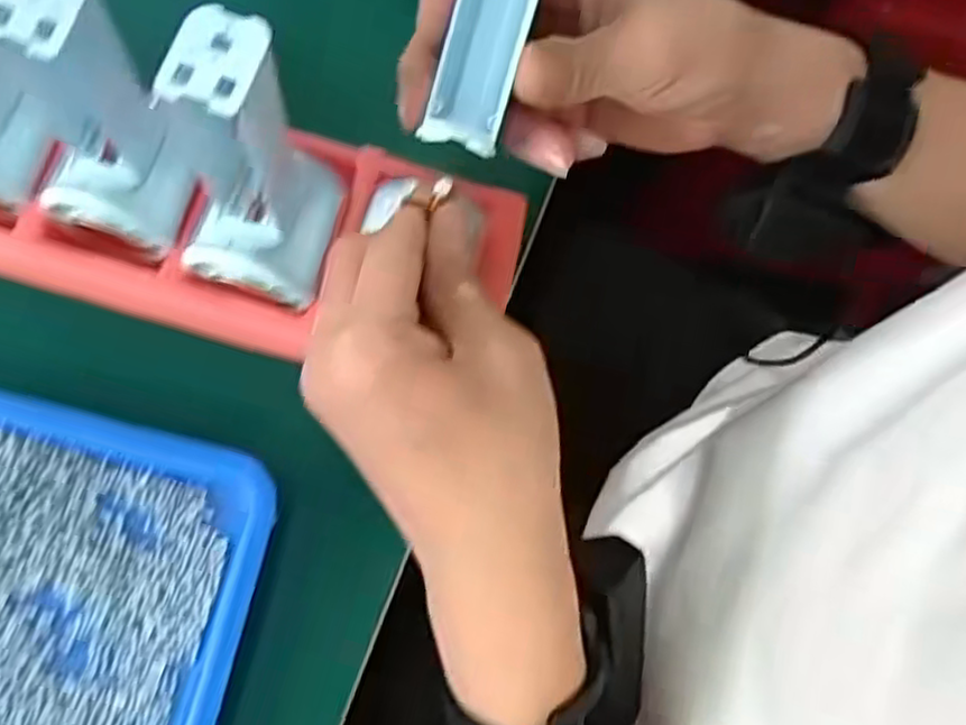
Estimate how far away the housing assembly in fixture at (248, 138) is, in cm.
27.9
